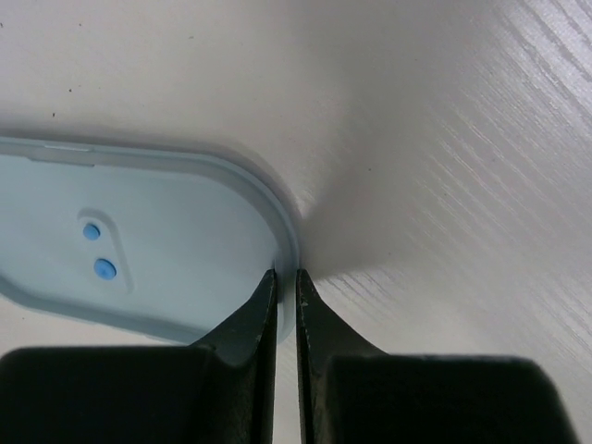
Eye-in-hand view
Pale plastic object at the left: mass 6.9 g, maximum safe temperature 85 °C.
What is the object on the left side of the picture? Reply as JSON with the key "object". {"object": "pale blue-grey plastic object with a rounded end and a raised rim"}
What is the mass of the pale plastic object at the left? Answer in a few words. 6.9 g
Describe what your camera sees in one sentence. A black two-fingered gripper is at the rounded end of a pale blue-grey plastic object with two small blue dots, on a light wood-grain surface.
Determine whether pixel [361, 314] is positioned at a distance of less than 4 inches from the camera. Return a boolean. False
So how far away from us is the point @ [167, 240] in this picture, in inches? Number only. 6.0
Next, the distance between the point @ [167, 240] and pixel [84, 293]. Measure in inches. Number only. 2.9
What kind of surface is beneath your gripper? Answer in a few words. A light wood-grain surface
